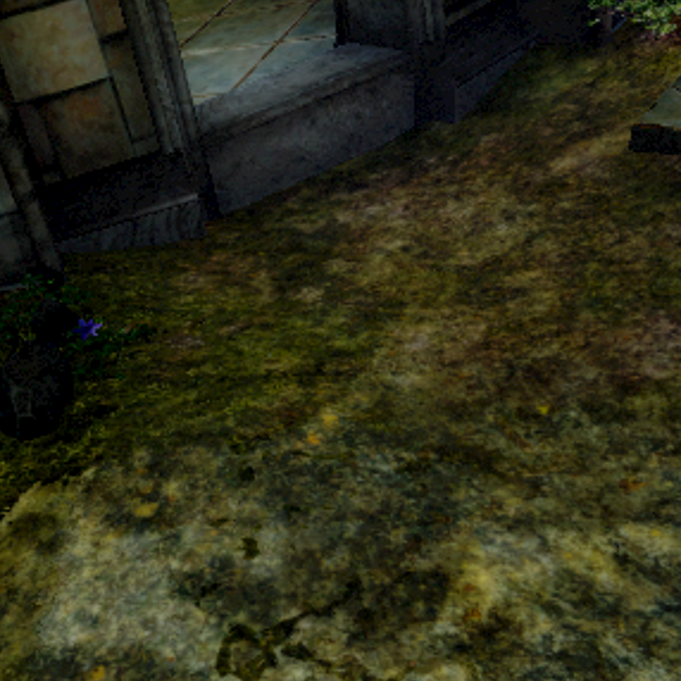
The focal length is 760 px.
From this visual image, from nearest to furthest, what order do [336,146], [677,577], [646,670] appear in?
[646,670], [677,577], [336,146]

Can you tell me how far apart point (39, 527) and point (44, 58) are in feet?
9.82

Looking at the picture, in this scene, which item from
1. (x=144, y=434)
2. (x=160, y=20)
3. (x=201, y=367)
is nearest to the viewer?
(x=144, y=434)

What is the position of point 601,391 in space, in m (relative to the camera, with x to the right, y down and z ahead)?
(0.97, 0.22, 3.21)

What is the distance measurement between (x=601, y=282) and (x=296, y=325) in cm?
139

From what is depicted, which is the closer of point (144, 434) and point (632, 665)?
point (632, 665)

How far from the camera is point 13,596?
7.82 ft

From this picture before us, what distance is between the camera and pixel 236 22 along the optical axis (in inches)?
315

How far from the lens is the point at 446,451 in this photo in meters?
2.94

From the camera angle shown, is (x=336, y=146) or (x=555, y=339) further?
(x=336, y=146)

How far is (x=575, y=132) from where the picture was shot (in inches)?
200

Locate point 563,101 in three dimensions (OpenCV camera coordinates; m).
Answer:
(1.33, -1.47, 5.41)

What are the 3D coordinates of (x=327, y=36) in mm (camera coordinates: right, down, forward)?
(-192, -2598, 7067)

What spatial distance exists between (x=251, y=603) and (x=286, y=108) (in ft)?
12.2

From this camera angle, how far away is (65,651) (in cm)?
220

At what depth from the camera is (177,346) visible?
3.61m

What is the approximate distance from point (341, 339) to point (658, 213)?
1.74 meters

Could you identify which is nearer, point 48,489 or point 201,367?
point 48,489

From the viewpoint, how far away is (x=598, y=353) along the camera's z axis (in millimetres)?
3408

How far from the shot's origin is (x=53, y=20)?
4324mm

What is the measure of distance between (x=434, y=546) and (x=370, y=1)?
4295mm

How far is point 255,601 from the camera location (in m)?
2.32
